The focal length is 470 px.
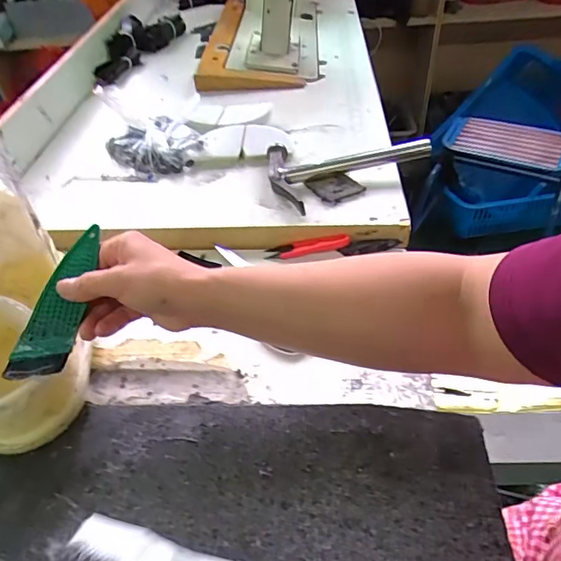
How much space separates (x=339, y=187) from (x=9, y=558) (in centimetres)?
49.7

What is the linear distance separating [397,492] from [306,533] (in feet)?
0.244

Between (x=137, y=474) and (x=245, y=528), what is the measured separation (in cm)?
9.8

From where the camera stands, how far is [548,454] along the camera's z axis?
871mm

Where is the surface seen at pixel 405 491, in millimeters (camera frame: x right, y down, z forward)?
(94, 159, 350)

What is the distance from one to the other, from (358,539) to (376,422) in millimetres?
92

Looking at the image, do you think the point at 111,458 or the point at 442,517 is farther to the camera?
the point at 111,458

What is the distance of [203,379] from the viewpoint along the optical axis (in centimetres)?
45.7

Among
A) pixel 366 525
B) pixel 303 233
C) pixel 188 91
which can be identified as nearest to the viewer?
pixel 366 525

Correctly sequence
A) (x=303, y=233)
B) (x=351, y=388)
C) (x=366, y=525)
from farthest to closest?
(x=303, y=233)
(x=351, y=388)
(x=366, y=525)

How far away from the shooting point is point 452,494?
347 mm

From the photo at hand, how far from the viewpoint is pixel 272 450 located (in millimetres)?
379

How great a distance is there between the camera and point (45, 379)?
36.9cm

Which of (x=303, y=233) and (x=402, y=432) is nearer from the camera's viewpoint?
(x=402, y=432)

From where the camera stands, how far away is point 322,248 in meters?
0.569

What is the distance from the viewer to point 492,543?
1.056 ft

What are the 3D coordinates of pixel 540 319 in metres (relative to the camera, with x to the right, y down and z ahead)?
(0.151, 0.022, 0.270)

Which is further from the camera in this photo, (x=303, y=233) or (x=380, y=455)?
(x=303, y=233)

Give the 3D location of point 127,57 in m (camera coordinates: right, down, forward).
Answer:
(-0.335, -0.487, 1.017)

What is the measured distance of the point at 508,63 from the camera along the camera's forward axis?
1.733 metres

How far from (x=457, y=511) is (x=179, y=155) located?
1.850 feet

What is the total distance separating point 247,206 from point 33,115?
42.0cm

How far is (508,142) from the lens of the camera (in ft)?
4.536
